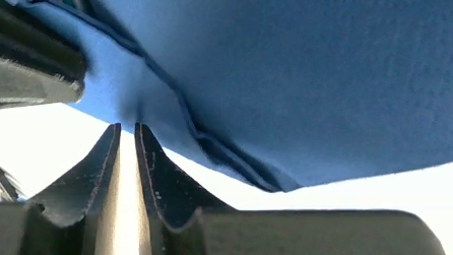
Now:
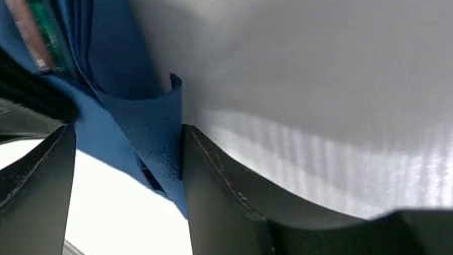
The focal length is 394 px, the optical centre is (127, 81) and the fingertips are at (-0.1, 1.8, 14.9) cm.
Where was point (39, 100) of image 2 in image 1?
[26, 46]
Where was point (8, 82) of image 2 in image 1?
out of view
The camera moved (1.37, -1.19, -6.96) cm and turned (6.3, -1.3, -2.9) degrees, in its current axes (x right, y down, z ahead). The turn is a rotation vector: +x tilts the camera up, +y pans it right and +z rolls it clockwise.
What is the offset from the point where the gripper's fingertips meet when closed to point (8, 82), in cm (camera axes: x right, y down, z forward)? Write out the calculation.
In image 1: out of view, so can't triangulate
Estimated depth ~ 18.6 cm
Right of the camera = (x - centre x) * depth / focal length = (8 - 127) * 18.6 / 394 = -5.6 cm
Down from the camera = (y - centre y) * depth / focal length = (82 - 81) * 18.6 / 394 = 0.0 cm
Offset = (right, down, depth) - fingertips = (-5.6, 0.0, 18.6) - (-0.1, 1.8, 14.9) = (-5.5, -1.8, 3.7) cm
Would closing now pinch that exact spot? no
